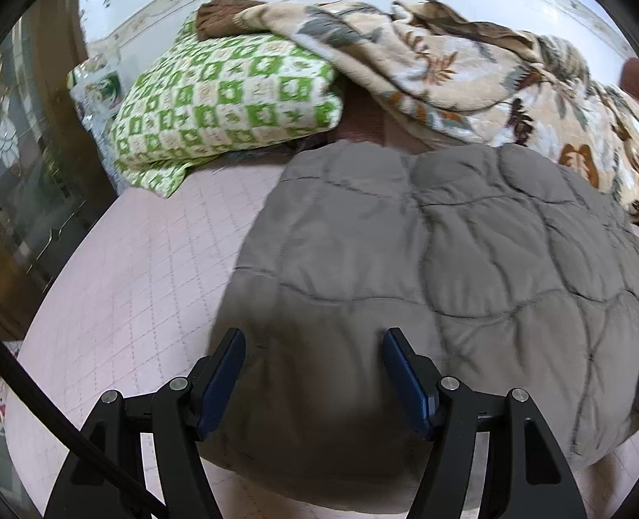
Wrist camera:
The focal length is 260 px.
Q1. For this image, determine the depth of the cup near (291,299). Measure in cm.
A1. can't see any cup

Q2. Point to the green-checked pillow, then give the depth in cm.
A2. (225,99), 29.9 cm

